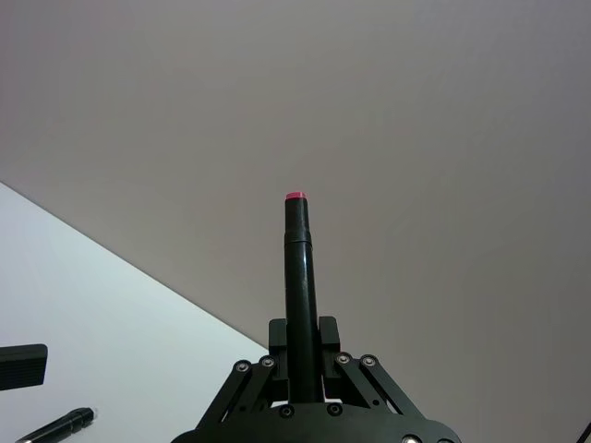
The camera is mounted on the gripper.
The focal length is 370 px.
1. Guess how far the spot at pixel (128,357) is from the lens.
roughly 38 cm
2. what is distance of the black block at (20,366) to the camera
roughly 15 cm
3. From the camera, how far is the spot at pixel (253,209)?
roughly 44 cm
4. What is the distance between the camera and the spot at pixel (286,376)?
roughly 14 cm
5. Where along the depth axis is the spot at pixel (18,98), counting from the camera?
roughly 59 cm
6. If I'm looking through this camera, how far away is the spot at pixel (287,67)?
roughly 39 cm
7. Which is closest to the camera between the spot at pixel (401,293) and the spot at pixel (558,26)?
the spot at pixel (558,26)
8. Please determine how far apart the spot at pixel (18,98) and the black block at (20,366) are.
roughly 61 cm
